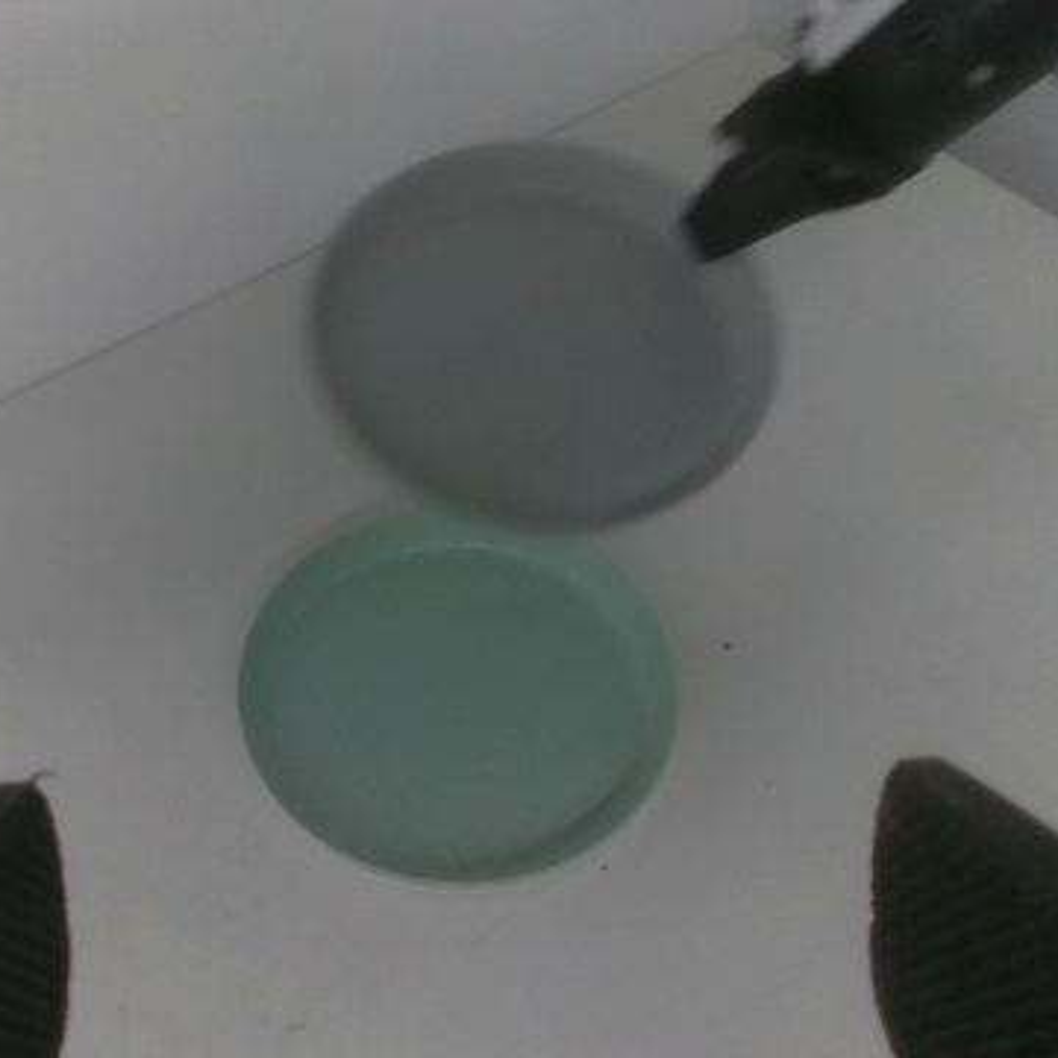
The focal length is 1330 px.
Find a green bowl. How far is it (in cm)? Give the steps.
Location: (459, 689)
Endpoints: (242, 662), (669, 746)
Span in pixels = sqrt((669 - 242)^2 + (746 - 662)^2) = 435 px
Physical span ≈ 18.9 cm
Depth = focal length * physical span / span in pixels = 1330 * 18.9 / 435 = 57.8 cm
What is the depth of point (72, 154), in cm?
63.6
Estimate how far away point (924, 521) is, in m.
0.64
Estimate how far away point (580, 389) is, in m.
0.51
